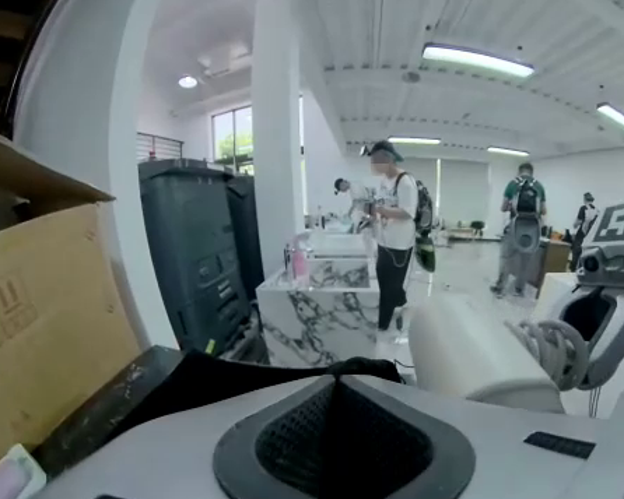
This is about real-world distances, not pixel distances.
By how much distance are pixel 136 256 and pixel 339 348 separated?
2.472 ft

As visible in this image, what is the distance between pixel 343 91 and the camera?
9.546ft

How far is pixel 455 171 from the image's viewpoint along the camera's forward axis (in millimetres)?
4393

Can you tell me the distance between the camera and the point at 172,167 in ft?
2.43

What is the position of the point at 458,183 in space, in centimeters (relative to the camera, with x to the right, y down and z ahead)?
(351.3, -169.7, 443.4)

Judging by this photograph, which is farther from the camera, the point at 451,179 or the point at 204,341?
the point at 451,179

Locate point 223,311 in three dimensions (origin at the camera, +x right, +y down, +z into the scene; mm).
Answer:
(-460, 308, 1026)

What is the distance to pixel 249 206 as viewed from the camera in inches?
56.89

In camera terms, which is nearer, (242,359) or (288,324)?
(288,324)

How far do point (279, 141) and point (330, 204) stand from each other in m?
4.38

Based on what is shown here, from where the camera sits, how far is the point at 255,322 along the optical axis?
1266 mm

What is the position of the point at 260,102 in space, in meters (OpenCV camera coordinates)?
(-0.313, -0.876, 1.144)

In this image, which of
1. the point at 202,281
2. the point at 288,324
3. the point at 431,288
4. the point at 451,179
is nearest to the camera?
the point at 288,324

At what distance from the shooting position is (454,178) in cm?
443.8

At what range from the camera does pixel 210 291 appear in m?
0.95

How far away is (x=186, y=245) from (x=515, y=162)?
6.78 meters

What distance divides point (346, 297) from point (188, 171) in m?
0.82

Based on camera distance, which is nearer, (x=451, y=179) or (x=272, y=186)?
(x=272, y=186)

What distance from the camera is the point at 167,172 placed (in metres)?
0.74

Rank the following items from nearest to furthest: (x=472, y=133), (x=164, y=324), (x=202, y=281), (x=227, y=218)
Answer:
(x=164, y=324)
(x=202, y=281)
(x=227, y=218)
(x=472, y=133)

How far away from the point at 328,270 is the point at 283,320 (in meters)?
0.45

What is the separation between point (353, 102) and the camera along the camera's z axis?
130.13 inches

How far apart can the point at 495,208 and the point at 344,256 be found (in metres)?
5.32
